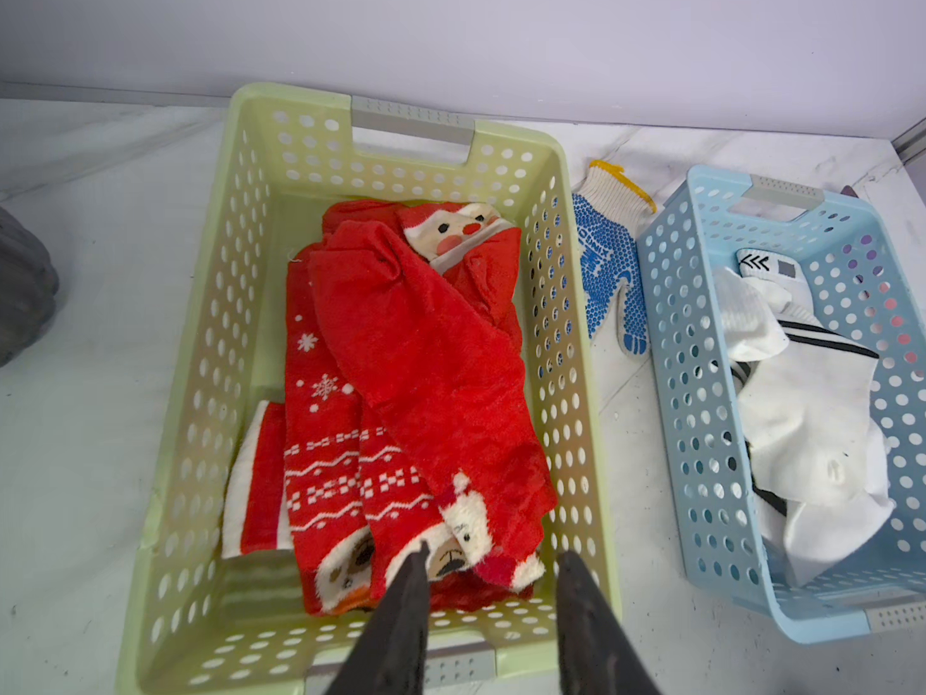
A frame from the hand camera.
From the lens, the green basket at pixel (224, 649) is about 198 millimeters away.
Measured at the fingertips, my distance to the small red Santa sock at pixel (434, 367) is 154 millimeters.
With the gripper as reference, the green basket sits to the left.
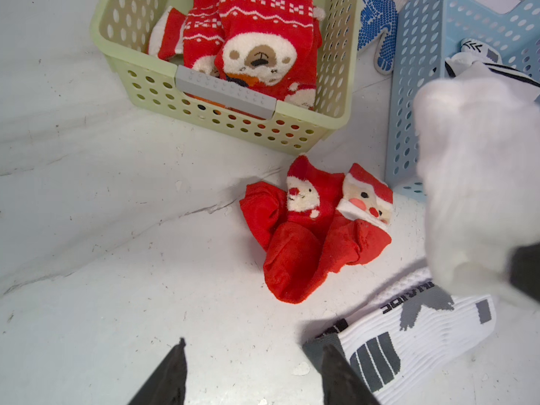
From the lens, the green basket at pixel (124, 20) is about 211 millimeters away.
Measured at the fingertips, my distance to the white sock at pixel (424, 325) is 252 millimeters.
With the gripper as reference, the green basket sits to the left.
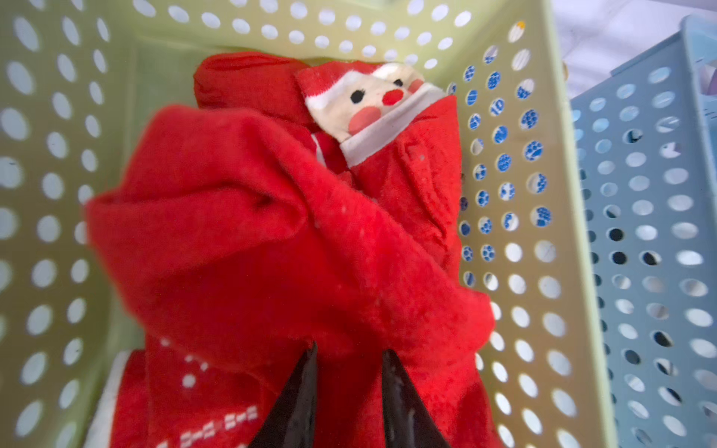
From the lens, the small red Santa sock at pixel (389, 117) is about 137 millimeters away.
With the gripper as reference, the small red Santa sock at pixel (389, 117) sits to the right.
